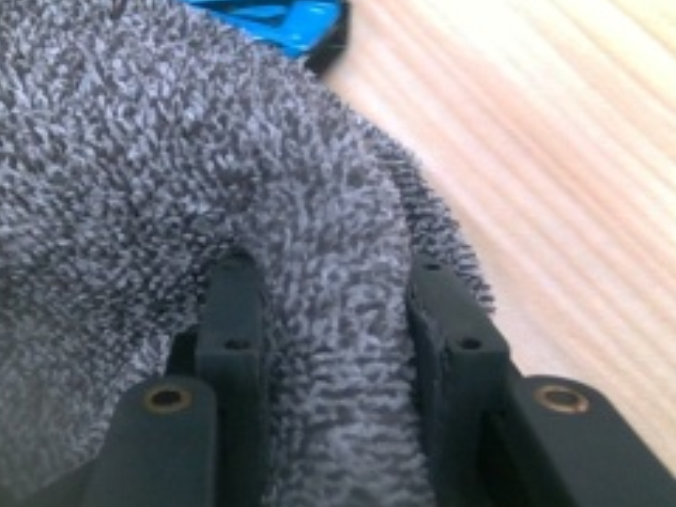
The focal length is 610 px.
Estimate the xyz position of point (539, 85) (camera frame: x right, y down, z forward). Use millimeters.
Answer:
(50, -42, 160)

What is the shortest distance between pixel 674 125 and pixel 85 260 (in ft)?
0.470

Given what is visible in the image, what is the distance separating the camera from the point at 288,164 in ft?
0.292

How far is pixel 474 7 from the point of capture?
0.550ft

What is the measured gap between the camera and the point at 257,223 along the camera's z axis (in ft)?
0.292

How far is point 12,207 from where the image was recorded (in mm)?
80

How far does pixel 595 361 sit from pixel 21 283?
0.368 ft

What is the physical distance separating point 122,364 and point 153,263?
0.017 m

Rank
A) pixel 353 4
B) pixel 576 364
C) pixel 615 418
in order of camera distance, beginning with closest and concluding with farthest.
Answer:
pixel 615 418, pixel 576 364, pixel 353 4

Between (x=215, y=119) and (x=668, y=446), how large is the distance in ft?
0.359

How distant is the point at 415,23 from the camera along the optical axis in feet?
0.536

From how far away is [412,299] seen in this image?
0.281 ft

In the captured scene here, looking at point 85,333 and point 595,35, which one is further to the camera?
point 595,35

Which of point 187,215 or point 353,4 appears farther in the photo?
point 353,4

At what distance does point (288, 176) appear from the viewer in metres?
0.089

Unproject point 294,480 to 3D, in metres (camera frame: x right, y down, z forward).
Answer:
(-0.005, 0.027, 0.073)

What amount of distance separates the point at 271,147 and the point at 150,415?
0.043 m

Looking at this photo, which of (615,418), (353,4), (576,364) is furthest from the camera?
(353,4)

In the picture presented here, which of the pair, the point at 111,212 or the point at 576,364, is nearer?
the point at 111,212

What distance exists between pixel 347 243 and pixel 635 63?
120 millimetres

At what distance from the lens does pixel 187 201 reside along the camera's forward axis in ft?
0.288

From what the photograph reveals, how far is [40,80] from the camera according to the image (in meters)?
0.084

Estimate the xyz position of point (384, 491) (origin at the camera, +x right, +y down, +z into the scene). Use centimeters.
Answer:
(0.5, 2.8, 7.3)
